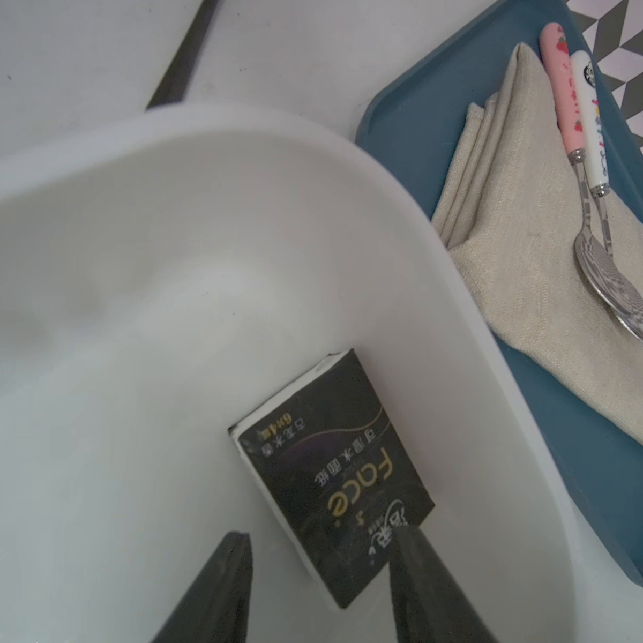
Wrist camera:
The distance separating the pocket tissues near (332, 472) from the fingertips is 2.3cm.
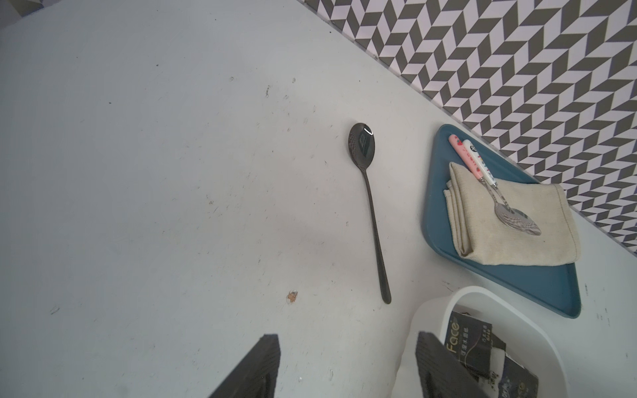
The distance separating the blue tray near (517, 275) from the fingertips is 36.9cm.
